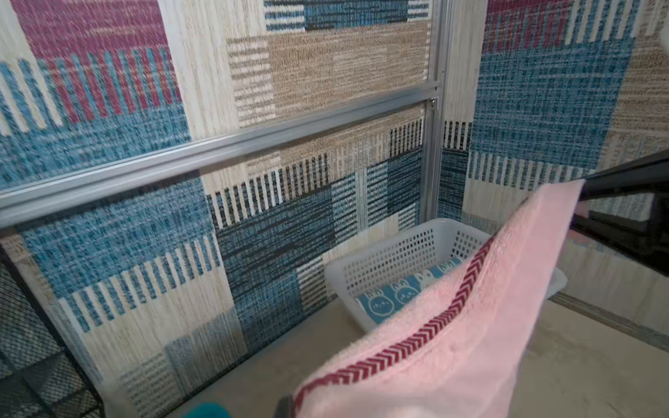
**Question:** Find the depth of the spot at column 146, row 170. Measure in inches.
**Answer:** About 13.0 inches.

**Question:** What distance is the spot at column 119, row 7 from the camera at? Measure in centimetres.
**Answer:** About 29.1 centimetres.

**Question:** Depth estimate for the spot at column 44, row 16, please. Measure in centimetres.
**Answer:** About 25.4 centimetres.

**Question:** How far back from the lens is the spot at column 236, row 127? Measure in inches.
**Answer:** About 16.8 inches.

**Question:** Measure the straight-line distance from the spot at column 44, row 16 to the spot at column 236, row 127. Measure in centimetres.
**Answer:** About 22.8 centimetres.

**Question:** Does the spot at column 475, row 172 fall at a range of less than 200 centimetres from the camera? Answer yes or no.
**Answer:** Yes.

